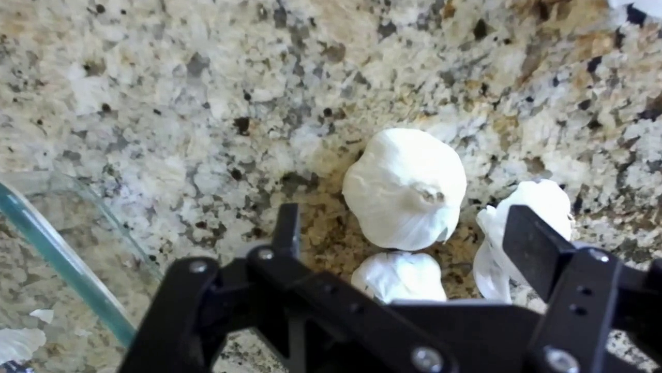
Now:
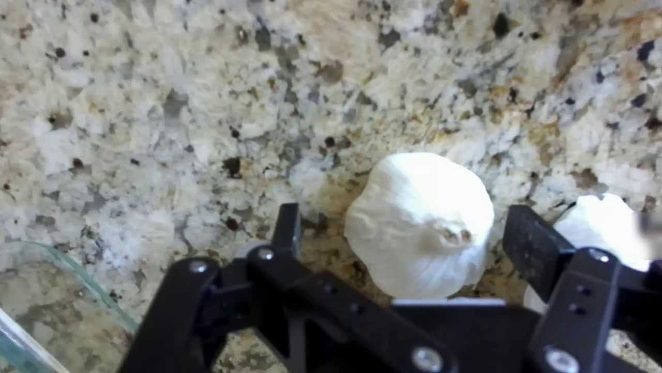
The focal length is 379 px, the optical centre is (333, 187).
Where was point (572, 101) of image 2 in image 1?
[531, 99]
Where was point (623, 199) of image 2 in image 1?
[561, 185]
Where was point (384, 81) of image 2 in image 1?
[378, 65]
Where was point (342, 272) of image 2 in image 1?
[326, 224]
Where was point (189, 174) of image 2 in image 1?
[203, 128]
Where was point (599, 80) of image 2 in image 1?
[554, 84]
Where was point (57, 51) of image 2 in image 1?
[97, 7]
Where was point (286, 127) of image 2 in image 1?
[292, 96]
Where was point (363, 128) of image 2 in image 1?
[357, 104]
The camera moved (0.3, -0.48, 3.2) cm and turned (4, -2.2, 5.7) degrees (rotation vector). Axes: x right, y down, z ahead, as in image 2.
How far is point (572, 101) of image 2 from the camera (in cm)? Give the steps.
Match in image 1: (531, 99)
Lens distortion: small
Without the rotation = (531, 99) rotated by (-4, 2.2, -5.7) degrees = (538, 105)
Parallax in x = 538 − 572 = -34 px
Pixels from centre = 538 − 333 = 205 px
Depth = (focal length × move right − pixels from centre × move ahead) / parallax = (379 × 0.3 − 205 × 3.2) / (-34) = (113.7 − 656) / (-34) = -542.3 / (-34) = 15.9 cm
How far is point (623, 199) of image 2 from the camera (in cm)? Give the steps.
Match in image 1: (561, 185)
Lens distortion: small
Without the rotation = (561, 185) rotated by (-4, 2.2, -5.7) degrees = (581, 188)
Parallax in x = 581 − 623 = -42 px
Pixels from centre = 581 − 333 = 248 px
Depth = (focal length × move right − pixels from centre × move ahead) / parallax = (379 × 0.3 − 248 × 3.2) / (-42) = (113.7 − 793.6) / (-42) = -679.9 / (-42) = 16.2 cm
